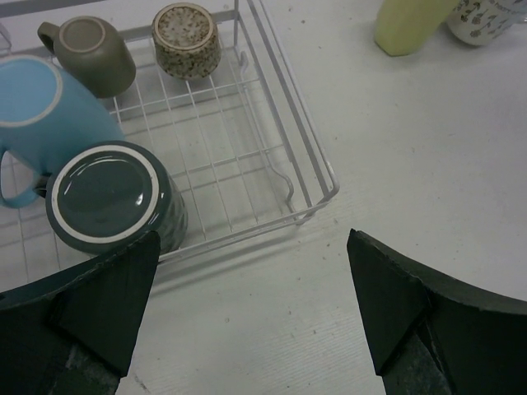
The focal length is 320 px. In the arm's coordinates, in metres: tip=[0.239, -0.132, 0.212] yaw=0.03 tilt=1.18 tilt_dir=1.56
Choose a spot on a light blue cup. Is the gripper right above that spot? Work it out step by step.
Light blue cup: pixel (52, 118)
Where the gripper would land: (240, 287)
Offset right in the picture ≈ -0.135 m
Offset up in the picture ≈ 0.098 m
Picture right, in the arm's axes = (cos(yaw), sin(yaw)) = (cos(0.03), sin(0.03)) = (1.000, 0.030)
Picture up, in the arm's axes = (-sin(yaw), cos(yaw)) = (-0.030, 1.000)
Move = offset right × picture right + offset up × picture up = -0.135 × (1.000, 0.030) + 0.098 × (-0.030, 1.000) = (-0.138, 0.094) m
Target = tip + move = (0.239, -0.132) + (-0.138, 0.094) = (0.101, -0.038) m
Length of the move = √((-0.138)² + 0.094²) = 0.167 m
Lined up (within 0.02 m)? 0.167 ≥ 0.02, so no
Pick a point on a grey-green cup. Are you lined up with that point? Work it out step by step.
Grey-green cup: pixel (88, 47)
Where the gripper would land: (240, 287)
Offset right in the picture ≈ -0.145 m
Offset up in the picture ≈ 0.198 m
Picture right, in the arm's axes = (cos(yaw), sin(yaw)) = (cos(0.03), sin(0.03)) = (1.000, 0.030)
Picture up, in the arm's axes = (-sin(yaw), cos(yaw)) = (-0.030, 1.000)
Move = offset right × picture right + offset up × picture up = -0.145 × (1.000, 0.030) + 0.198 × (-0.030, 1.000) = (-0.151, 0.194) m
Target = tip + move = (0.239, -0.132) + (-0.151, 0.194) = (0.088, 0.062) m
Length of the move = √((-0.151)² + 0.194²) = 0.246 m
Lined up (within 0.02 m)? 0.246 ≥ 0.02, so no
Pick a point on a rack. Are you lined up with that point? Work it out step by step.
Rack: pixel (233, 135)
Where the gripper would land: (240, 287)
Offset right in the picture ≈ -0.013 m
Offset up in the picture ≈ 0.175 m
Picture right, in the arm's axes = (cos(yaw), sin(yaw)) = (cos(0.03), sin(0.03)) = (1.000, 0.030)
Picture up, in the arm's axes = (-sin(yaw), cos(yaw)) = (-0.030, 1.000)
Move = offset right × picture right + offset up × picture up = -0.013 × (1.000, 0.030) + 0.175 × (-0.030, 1.000) = (-0.018, 0.175) m
Target = tip + move = (0.239, -0.132) + (-0.018, 0.175) = (0.221, 0.043) m
Length of the move = √((-0.018)² + 0.175²) = 0.176 m
Lined up (within 0.02 m)? 0.176 ≥ 0.02, so no
